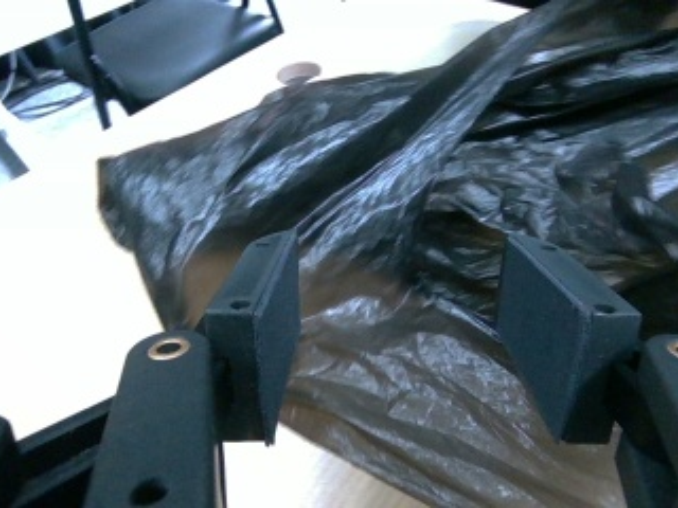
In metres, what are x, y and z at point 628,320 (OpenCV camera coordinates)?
(0.046, 0.011, 0.071)

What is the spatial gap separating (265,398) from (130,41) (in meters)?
1.093

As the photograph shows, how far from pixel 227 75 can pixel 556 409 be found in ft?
1.642

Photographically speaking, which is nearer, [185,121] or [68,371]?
[68,371]

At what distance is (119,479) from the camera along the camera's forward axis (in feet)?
0.157

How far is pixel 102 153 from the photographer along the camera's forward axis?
433mm

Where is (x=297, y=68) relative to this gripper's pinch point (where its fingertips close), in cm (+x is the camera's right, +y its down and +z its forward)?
(-5.8, -20.6, 37.9)

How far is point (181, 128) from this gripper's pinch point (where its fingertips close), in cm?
39.2

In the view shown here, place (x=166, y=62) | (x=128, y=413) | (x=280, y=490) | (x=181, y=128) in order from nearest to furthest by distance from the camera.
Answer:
(x=128, y=413), (x=280, y=490), (x=181, y=128), (x=166, y=62)

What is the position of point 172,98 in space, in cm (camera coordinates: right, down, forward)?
(-17.2, -16.2, 48.3)

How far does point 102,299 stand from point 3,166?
61.67 inches

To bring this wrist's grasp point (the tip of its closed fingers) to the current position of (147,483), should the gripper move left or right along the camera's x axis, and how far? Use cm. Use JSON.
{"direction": "left", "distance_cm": 3.4}

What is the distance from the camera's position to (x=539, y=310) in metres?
0.088

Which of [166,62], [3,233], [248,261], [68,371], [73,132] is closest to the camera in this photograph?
[248,261]

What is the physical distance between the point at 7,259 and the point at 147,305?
5.34 inches

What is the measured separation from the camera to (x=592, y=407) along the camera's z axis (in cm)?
7.6

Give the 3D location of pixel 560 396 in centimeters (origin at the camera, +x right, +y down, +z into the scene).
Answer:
(3.9, 2.5, 7.9)

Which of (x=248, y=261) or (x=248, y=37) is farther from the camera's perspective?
(x=248, y=37)

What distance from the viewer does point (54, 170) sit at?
0.424 m

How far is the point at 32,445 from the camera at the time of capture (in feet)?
0.210

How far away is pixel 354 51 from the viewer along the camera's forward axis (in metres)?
0.502

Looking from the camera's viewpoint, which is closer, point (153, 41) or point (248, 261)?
point (248, 261)

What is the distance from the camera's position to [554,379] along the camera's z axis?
0.267 feet

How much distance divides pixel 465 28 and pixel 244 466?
0.491 metres

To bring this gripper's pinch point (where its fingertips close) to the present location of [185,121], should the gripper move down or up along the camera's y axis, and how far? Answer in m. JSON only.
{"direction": "up", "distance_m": 0.136}

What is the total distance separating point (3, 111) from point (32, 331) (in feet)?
5.287

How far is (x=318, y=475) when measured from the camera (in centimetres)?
22.9
